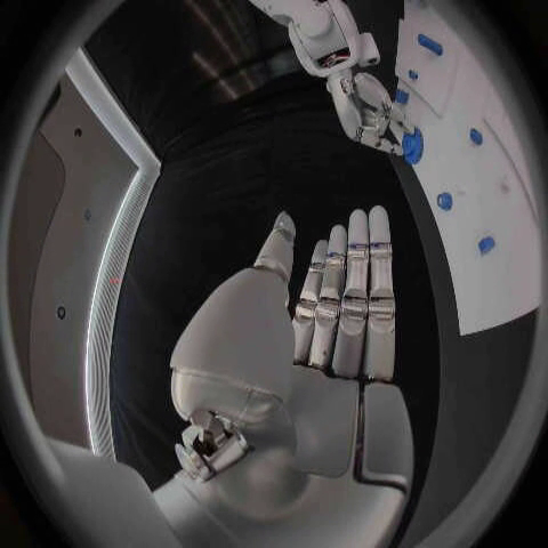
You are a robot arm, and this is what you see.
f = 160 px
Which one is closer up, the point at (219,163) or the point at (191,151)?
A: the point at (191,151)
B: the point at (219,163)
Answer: B
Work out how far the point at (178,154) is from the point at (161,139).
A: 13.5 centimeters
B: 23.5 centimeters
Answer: B
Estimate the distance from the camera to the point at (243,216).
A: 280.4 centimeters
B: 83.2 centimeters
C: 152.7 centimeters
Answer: B
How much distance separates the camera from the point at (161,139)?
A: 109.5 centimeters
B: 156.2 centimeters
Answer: A
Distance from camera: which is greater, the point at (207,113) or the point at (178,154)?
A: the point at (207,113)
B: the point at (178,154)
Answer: B
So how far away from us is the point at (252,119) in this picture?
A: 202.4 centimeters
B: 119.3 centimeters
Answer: B
